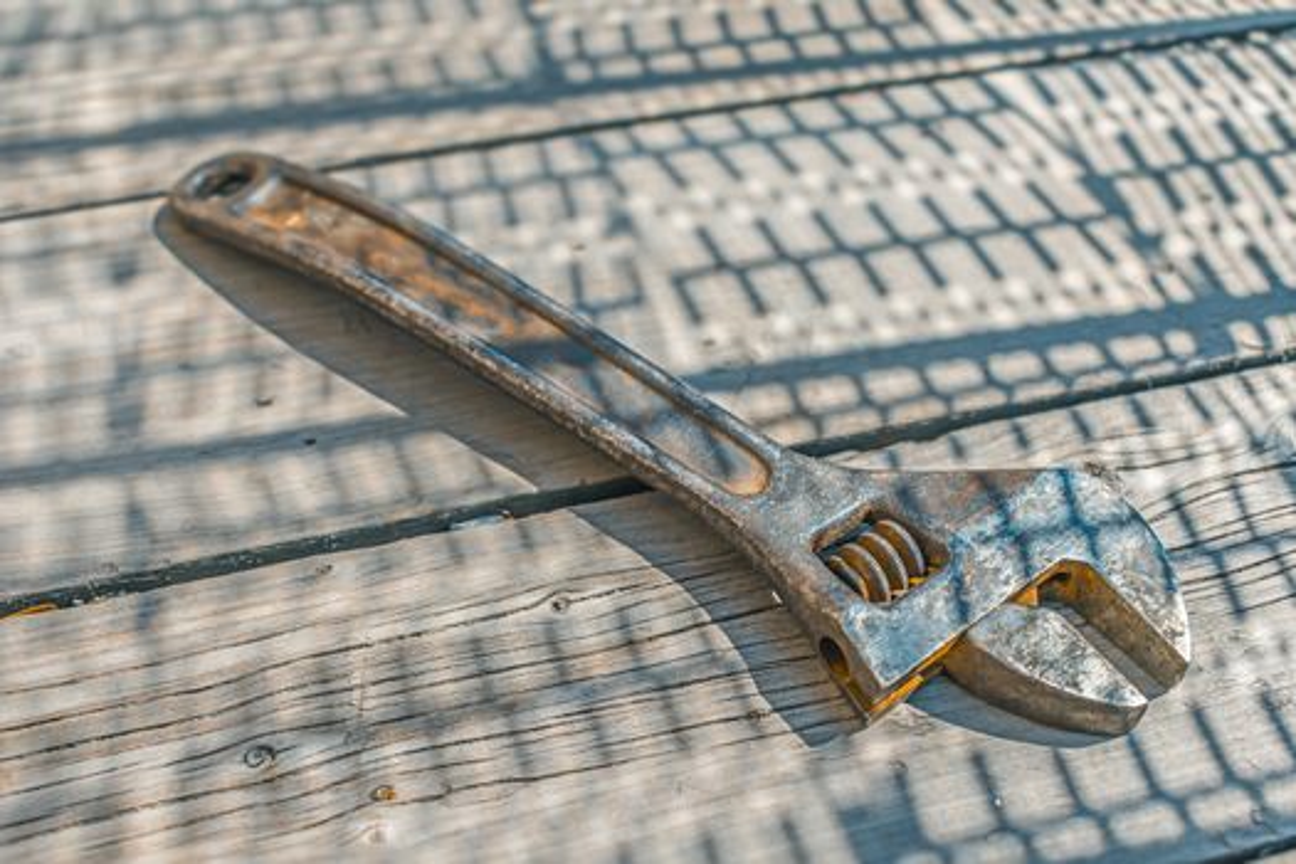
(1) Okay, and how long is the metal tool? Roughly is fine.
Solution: 225 millimeters
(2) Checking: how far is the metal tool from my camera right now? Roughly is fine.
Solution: 414 millimeters
